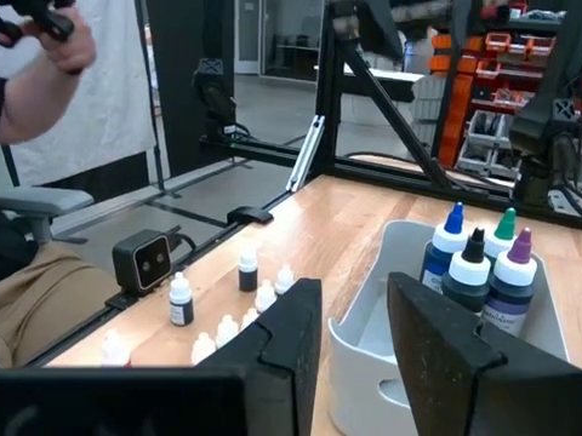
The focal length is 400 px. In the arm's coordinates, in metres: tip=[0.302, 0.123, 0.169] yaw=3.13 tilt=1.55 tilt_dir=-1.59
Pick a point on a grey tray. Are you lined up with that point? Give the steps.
Grey tray: pixel (370, 405)
Spot straight below the gripper: below the picture
Offset right in the picture ≈ 0.028 m
Offset up in the picture ≈ 0.076 m
Picture right, in the arm's axes = (cos(yaw), sin(yaw)) = (cos(3.13), sin(3.13)) = (-1.000, 0.012)
Picture up, in the arm's axes = (-sin(yaw), cos(yaw)) = (-0.012, -1.000)
Move = offset right · picture right + offset up · picture up = 0.028 · (-1.000, 0.012) + 0.076 · (-0.012, -1.000) = (-0.029, -0.076) m
New position = tip + move = (0.302, 0.123) + (-0.029, -0.076) = (0.273, 0.047) m
Distance to move = √((-0.029)² + (-0.076)²) = 0.081 m
Lined up (within 0.02 m)? 0.081 ≥ 0.02, so no
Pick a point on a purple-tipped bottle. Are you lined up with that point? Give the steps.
Purple-tipped bottle: pixel (511, 282)
Spot straight below the gripper: below the picture
Offset right in the picture ≈ 0.135 m
Offset up in the picture ≈ 0.153 m
Picture right, in the arm's axes = (cos(yaw), sin(yaw)) = (cos(3.13), sin(3.13)) = (-1.000, 0.012)
Picture up, in the arm's axes = (-sin(yaw), cos(yaw)) = (-0.012, -1.000)
Move = offset right · picture right + offset up · picture up = 0.135 · (-1.000, 0.012) + 0.153 · (-0.012, -1.000) = (-0.137, -0.151) m
New position = tip + move = (0.302, 0.123) + (-0.137, -0.151) = (0.165, -0.028) m
Distance to move = √((-0.137)² + (-0.151)²) = 0.204 m
Lined up (within 0.02 m)? 0.204 ≥ 0.02, so no
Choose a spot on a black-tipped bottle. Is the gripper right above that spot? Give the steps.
Black-tipped bottle: pixel (464, 280)
Spot straight below the gripper: below the picture
Offset right in the picture ≈ 0.101 m
Offset up in the picture ≈ 0.152 m
Picture right, in the arm's axes = (cos(yaw), sin(yaw)) = (cos(3.13), sin(3.13)) = (-1.000, 0.012)
Picture up, in the arm's axes = (-sin(yaw), cos(yaw)) = (-0.012, -1.000)
Move = offset right · picture right + offset up · picture up = 0.101 · (-1.000, 0.012) + 0.152 · (-0.012, -1.000) = (-0.103, -0.151) m
New position = tip + move = (0.302, 0.123) + (-0.103, -0.151) = (0.199, -0.028) m
Distance to move = √((-0.103)² + (-0.151)²) = 0.183 m
Lined up (within 0.02 m)? 0.183 ≥ 0.02, so no
